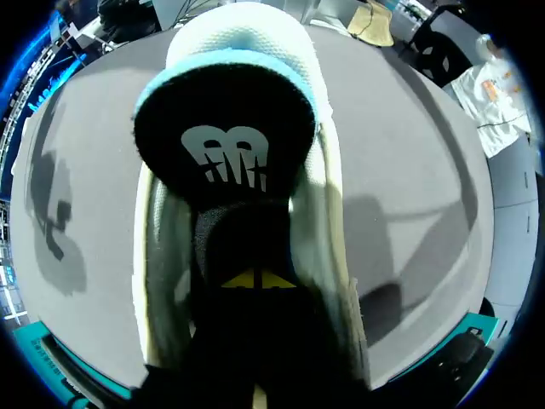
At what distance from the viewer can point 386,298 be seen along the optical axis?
0.482 ft

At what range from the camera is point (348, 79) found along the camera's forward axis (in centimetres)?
17.6

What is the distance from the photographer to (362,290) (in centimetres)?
14.5

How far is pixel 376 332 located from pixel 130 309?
27.2 cm

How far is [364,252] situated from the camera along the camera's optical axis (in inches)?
5.91

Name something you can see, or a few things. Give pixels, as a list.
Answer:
- insole (226, 136)

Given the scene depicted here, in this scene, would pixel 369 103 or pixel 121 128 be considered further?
pixel 369 103

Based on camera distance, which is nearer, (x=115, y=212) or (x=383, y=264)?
(x=115, y=212)

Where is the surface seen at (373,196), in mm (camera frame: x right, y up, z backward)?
(106, 8, -158)

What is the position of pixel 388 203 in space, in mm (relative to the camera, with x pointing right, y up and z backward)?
(129, 1, -159)

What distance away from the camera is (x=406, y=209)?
162 millimetres

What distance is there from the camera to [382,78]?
0.19 m

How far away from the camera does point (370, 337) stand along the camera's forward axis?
0.458 feet

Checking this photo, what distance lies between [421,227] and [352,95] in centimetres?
18.4

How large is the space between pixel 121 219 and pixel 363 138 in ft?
0.85

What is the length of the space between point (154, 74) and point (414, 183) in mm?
356

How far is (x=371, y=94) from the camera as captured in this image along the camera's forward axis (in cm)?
17.8
